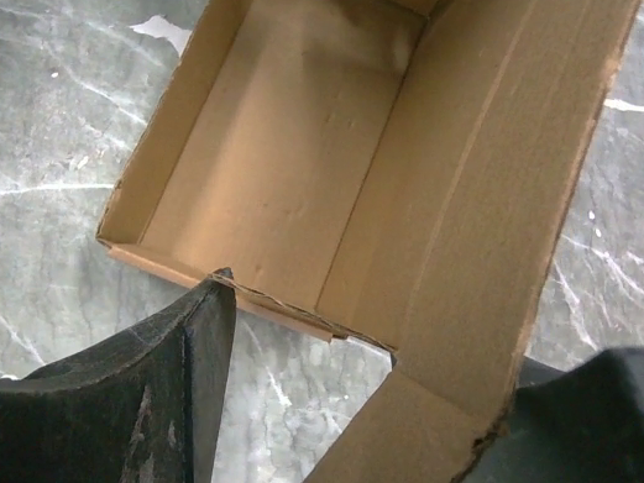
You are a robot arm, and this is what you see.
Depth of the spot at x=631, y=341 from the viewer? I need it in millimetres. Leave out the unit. 271
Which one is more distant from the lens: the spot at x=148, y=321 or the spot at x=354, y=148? spot at x=354, y=148
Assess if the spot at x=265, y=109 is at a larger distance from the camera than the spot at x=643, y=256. no
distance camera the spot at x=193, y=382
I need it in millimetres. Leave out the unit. 108
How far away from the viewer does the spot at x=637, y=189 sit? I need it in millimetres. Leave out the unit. 281
